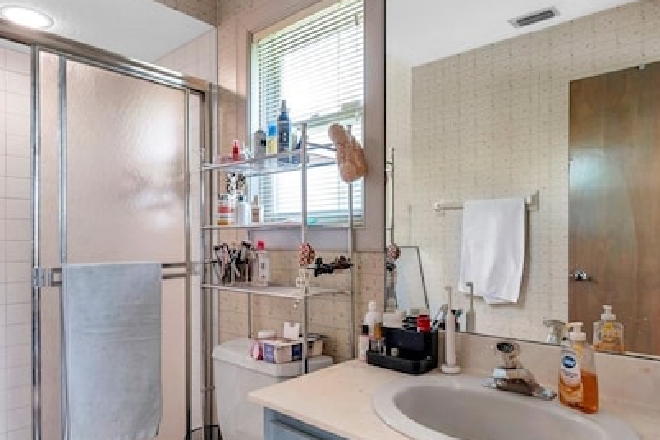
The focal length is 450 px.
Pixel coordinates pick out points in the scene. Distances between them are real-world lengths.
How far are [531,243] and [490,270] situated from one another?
0.14 m

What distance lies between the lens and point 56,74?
165 centimetres

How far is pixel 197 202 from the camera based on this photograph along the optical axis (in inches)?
81.9

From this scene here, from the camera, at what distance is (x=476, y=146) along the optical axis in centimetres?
137

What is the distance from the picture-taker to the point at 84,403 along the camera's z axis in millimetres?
1539

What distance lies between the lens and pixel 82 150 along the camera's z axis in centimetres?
170

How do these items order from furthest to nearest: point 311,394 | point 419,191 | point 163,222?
1. point 163,222
2. point 419,191
3. point 311,394

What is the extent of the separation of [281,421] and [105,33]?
81.8 inches

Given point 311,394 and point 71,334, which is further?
point 71,334

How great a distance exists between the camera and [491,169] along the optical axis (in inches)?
52.5

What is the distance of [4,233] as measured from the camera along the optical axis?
2259mm

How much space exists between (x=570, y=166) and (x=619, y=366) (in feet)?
1.68

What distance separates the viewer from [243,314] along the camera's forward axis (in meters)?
1.99

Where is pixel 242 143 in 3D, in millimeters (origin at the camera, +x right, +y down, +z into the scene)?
(-405, -342, 2042)

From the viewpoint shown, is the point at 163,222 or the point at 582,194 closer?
the point at 582,194

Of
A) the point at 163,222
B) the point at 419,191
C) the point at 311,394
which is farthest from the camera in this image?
the point at 163,222

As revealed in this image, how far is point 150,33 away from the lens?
2284 mm

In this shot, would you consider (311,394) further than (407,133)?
No

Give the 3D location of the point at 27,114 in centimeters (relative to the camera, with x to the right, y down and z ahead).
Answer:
(-164, -57, 238)

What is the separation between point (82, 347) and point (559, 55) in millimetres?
1775

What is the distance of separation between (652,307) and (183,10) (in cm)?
213

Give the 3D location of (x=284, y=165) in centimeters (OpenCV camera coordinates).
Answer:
(-19, -22, 182)

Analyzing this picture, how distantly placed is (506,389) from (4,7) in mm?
2475
